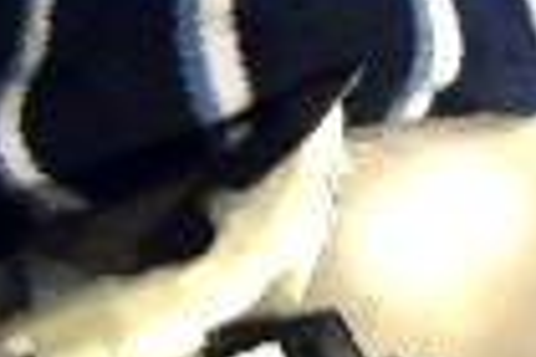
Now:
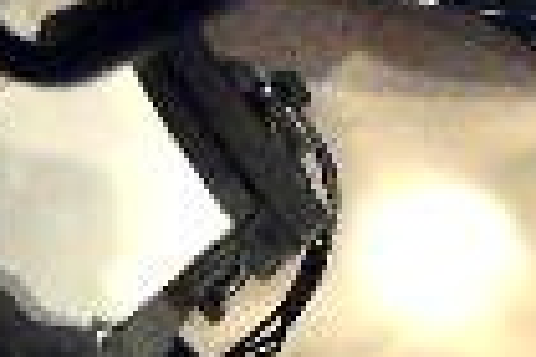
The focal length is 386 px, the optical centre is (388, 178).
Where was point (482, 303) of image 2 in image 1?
out of view
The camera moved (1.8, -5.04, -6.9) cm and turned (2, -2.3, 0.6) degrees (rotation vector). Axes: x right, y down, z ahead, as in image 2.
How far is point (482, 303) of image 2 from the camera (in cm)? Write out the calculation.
In image 1: out of view, so can't triangulate
Depth ~ 16.2 cm
